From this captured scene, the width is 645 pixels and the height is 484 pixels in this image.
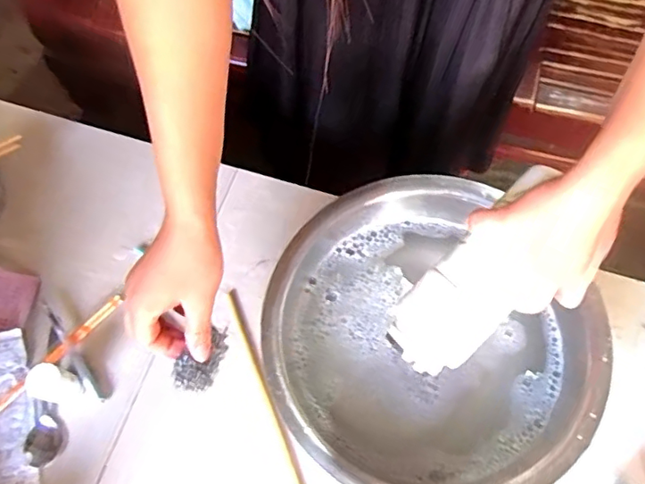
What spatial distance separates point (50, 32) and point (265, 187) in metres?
0.68

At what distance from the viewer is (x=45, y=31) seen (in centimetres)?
106.3

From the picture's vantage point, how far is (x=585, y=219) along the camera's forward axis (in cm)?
39.3

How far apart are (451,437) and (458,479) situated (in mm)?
38

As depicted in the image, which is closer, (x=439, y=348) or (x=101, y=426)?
(x=439, y=348)

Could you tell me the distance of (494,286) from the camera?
18.04 inches

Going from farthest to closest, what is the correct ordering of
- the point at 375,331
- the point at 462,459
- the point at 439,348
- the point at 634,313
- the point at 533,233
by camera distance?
the point at 634,313 → the point at 375,331 → the point at 462,459 → the point at 439,348 → the point at 533,233

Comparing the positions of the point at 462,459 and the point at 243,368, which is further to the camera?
the point at 243,368

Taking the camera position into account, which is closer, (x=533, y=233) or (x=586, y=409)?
(x=533, y=233)

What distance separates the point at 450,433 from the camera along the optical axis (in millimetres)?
527

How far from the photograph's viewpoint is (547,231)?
413mm

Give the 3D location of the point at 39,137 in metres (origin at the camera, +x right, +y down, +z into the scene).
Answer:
(-0.376, -0.138, 0.742)

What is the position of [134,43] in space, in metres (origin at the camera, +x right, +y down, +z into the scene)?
(-0.130, -0.137, 0.383)

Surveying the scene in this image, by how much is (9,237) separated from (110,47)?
1.726 feet

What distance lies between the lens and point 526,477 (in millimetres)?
470

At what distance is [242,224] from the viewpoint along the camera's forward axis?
657 mm

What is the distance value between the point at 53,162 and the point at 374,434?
0.54 meters

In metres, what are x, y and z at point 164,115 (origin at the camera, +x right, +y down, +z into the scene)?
(-0.114, -0.091, 0.401)

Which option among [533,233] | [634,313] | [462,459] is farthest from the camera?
[634,313]

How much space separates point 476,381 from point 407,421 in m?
0.08

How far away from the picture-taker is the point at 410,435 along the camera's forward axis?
52.5 centimetres

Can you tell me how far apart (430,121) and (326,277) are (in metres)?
0.33

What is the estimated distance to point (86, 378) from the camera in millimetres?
605
